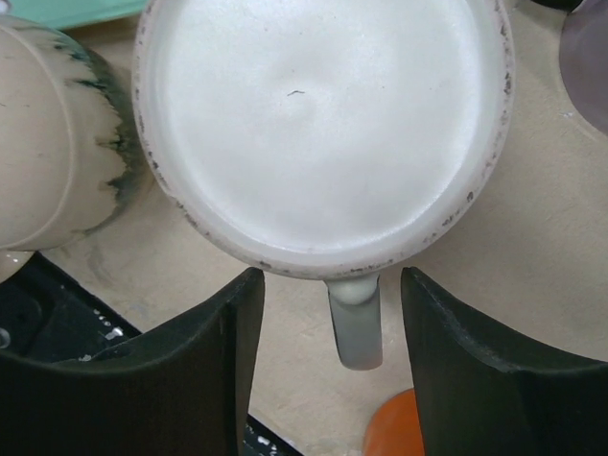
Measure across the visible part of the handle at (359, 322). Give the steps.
Physical size ≈ 1.5 cm
Opposite edges: (333, 327), (380, 319)
Size in pixels = √((380 - 333)² + (327 - 319)²) = 48 px
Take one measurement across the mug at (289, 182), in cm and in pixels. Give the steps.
Physical size ≈ 8.8 cm
Opposite edges: (159, 182), (485, 182)
Size in pixels = 485 - 159 = 326 px
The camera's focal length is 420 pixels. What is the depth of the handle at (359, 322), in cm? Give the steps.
Distance from the camera = focal length · physical size / size in pixels = 420 · 1.5 / 48 = 13.1 cm
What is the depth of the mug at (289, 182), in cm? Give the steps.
Distance from the camera = focal length · physical size / size in pixels = 420 · 8.8 / 326 = 11.3 cm
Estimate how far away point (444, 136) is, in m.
0.106
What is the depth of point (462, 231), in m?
0.216
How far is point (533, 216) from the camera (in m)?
0.210
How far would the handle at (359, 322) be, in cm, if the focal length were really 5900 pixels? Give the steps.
Distance from the camera = focal length · physical size / size in pixels = 5900 · 1.5 / 48 = 184.4 cm
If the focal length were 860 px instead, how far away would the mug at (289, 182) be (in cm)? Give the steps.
Distance from the camera = focal length · physical size / size in pixels = 860 · 8.8 / 326 = 23.2 cm
